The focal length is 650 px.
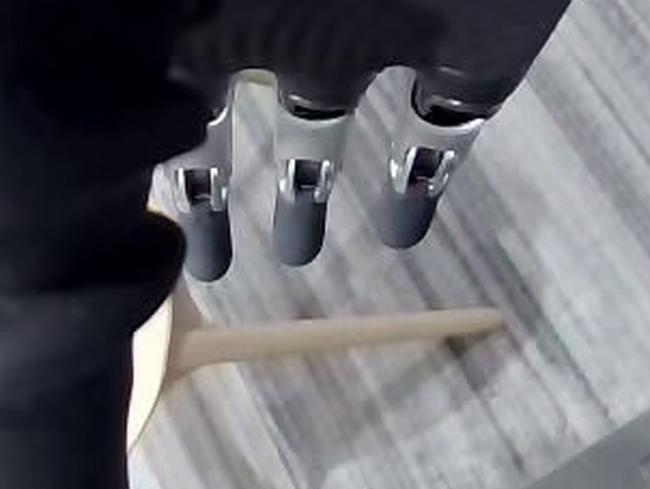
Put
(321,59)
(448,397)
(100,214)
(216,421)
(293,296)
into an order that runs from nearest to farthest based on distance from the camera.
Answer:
1. (100,214)
2. (321,59)
3. (448,397)
4. (293,296)
5. (216,421)

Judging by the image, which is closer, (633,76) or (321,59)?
(321,59)

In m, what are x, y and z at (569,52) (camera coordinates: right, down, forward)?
(0.220, -0.170, 0.626)

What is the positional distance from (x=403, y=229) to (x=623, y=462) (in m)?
0.38

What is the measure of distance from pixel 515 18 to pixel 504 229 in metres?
0.60

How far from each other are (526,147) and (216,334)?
1.247 feet

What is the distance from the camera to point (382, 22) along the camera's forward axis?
0.08 metres

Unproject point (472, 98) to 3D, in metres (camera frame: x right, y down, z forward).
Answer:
(0.025, -0.024, 0.115)

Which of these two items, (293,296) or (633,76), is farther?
(293,296)

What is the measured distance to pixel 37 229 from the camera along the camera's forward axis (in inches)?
1.83

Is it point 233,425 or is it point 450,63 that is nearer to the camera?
point 450,63

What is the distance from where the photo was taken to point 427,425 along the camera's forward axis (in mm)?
731

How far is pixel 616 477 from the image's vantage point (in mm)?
447

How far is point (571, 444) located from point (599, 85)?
1.094ft

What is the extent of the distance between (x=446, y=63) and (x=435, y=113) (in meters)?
0.04

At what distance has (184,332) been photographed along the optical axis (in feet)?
1.33

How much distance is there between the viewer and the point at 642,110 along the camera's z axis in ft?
1.92

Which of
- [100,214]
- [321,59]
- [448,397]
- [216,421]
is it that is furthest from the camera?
[216,421]

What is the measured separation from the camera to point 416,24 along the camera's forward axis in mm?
80

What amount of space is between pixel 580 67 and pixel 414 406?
1.263 feet

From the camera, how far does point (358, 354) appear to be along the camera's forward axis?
31.08 inches

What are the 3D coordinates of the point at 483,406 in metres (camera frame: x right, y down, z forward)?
(0.168, 0.173, 0.686)

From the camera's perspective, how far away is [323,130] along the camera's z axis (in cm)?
15.2
